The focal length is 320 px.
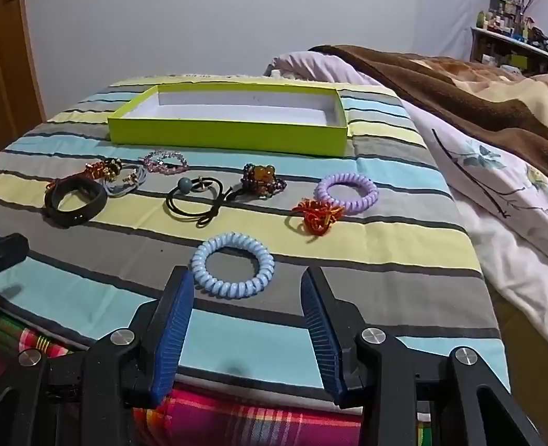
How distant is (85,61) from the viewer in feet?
3.65

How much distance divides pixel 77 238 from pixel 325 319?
0.691ft

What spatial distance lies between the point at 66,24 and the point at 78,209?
1.34m

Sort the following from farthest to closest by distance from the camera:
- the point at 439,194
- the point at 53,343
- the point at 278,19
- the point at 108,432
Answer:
the point at 278,19 > the point at 439,194 > the point at 53,343 > the point at 108,432

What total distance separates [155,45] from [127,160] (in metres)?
1.19

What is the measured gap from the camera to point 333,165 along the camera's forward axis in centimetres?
31.7

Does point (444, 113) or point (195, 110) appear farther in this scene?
point (444, 113)

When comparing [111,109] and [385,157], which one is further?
[111,109]

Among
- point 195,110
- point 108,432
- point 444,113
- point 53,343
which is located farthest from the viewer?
point 444,113

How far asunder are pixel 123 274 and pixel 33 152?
291 mm

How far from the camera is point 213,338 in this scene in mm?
165

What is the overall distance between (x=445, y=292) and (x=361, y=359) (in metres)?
0.15

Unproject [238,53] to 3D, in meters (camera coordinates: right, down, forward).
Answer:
(-0.157, -0.797, 1.361)

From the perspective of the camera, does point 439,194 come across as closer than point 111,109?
Yes

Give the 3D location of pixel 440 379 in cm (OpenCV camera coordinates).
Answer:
(4.5, 4.2, 7.0)

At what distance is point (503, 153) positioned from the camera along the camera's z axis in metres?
0.45

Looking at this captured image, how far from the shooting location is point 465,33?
172.6 cm

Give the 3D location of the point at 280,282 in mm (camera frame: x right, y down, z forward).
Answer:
(5, 38, 200)

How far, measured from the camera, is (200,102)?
0.45 metres

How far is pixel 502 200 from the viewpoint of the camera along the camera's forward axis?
1.342 ft

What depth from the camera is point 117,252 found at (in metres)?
0.21

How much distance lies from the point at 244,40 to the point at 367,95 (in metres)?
1.08

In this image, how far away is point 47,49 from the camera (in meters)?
1.00
